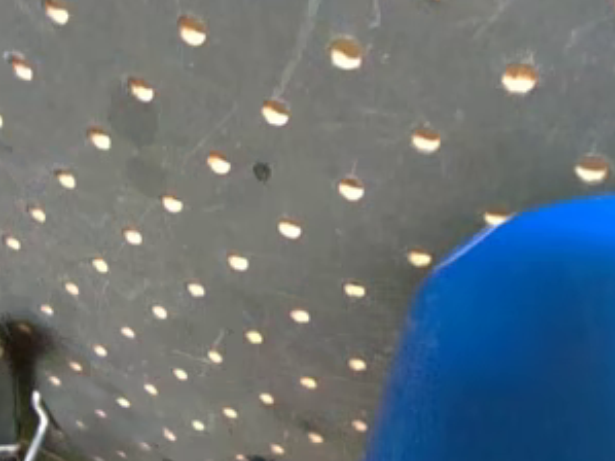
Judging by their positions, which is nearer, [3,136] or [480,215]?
[480,215]

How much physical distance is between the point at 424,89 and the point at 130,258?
0.09 metres

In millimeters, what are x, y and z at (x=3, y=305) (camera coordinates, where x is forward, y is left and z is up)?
(210, 90, -23)

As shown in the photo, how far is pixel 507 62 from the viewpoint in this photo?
0.329ft

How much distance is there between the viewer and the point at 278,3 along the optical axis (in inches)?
4.28

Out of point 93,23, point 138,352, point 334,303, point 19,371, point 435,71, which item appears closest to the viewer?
point 435,71

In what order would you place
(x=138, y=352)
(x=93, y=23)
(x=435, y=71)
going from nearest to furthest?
(x=435, y=71)
(x=93, y=23)
(x=138, y=352)

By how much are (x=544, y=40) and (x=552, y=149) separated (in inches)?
0.73

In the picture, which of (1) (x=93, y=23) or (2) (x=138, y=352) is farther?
(2) (x=138, y=352)

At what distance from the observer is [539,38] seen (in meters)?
0.10

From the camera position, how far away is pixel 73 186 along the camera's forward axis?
0.519 feet

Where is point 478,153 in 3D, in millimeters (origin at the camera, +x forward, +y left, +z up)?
(112, -29, 13)

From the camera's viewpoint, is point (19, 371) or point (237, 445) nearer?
point (237, 445)

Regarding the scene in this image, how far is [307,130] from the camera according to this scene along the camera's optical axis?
12.3 cm

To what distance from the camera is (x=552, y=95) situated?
0.330 ft

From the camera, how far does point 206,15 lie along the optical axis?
11.6cm

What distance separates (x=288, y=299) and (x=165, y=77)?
0.186 feet

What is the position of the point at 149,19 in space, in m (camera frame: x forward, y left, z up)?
(0.121, 0.027, 0.036)

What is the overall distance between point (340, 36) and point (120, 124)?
54mm

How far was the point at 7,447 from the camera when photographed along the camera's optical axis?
8.90 inches

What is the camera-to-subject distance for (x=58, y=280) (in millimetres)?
187

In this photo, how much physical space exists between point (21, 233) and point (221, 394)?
0.226 ft

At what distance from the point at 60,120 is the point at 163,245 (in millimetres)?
35
